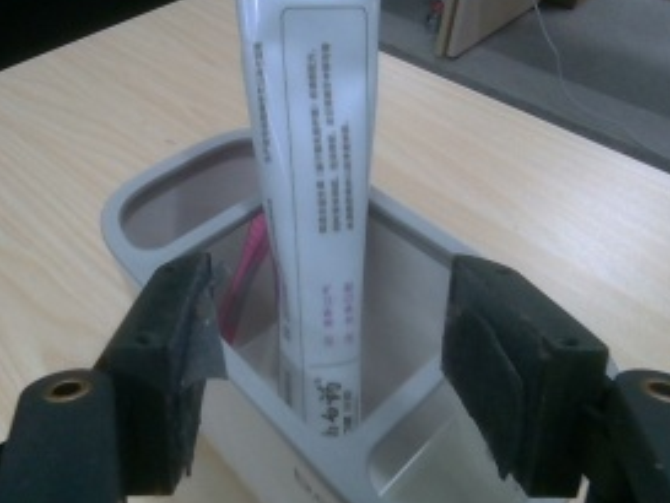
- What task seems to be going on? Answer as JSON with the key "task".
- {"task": "placing a tube into a divided holder or taking it out"}
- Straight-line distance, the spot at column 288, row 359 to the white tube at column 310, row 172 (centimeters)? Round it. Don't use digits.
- Six centimetres
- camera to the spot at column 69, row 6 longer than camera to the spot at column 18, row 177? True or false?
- True
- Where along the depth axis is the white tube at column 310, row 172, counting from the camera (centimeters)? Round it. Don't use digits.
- Fourteen centimetres
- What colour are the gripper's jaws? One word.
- Black
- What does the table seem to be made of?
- It seems to be made of light wood or a wood-look laminate.
